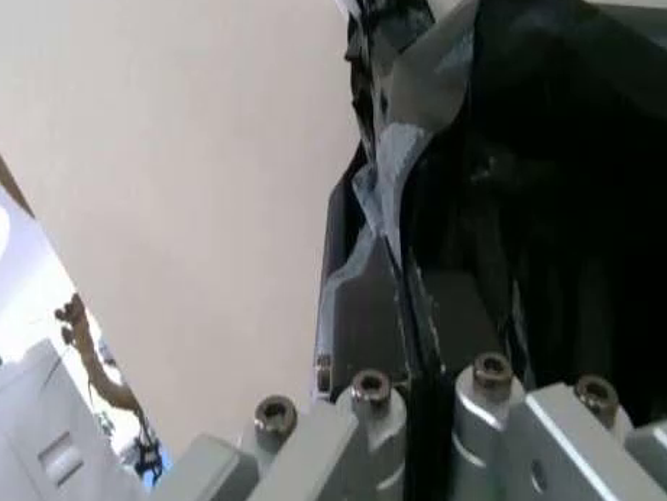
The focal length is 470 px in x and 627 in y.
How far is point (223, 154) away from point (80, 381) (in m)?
0.98

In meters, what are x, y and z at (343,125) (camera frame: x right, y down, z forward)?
(0.008, -0.069, 0.347)

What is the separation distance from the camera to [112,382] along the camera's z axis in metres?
1.09

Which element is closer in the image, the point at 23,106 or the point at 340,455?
the point at 340,455

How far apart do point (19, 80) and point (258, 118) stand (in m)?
0.38

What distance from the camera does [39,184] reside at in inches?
25.06

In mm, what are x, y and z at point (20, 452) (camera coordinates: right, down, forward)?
(-703, 341, 1059)

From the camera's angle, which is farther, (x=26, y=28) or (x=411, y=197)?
(x=26, y=28)

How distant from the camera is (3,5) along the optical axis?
550 mm

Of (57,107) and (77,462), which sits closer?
(57,107)

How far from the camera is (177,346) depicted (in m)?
0.57

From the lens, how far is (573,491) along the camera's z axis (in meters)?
0.07

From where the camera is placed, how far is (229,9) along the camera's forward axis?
372 millimetres

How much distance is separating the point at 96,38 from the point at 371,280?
0.46m

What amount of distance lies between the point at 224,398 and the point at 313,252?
0.22 meters

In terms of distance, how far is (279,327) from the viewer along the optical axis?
45.7 cm

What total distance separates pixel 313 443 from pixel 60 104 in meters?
0.59

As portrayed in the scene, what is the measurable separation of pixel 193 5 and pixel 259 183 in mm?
122

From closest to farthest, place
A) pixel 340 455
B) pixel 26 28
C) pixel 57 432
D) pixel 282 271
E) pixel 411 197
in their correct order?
pixel 340 455
pixel 411 197
pixel 282 271
pixel 26 28
pixel 57 432

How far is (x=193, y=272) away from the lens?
0.51 metres

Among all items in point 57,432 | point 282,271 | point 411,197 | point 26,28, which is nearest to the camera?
point 411,197

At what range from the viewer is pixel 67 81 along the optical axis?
52.6 cm

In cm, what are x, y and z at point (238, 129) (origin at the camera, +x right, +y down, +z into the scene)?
(-8.2, -7.8, 40.7)
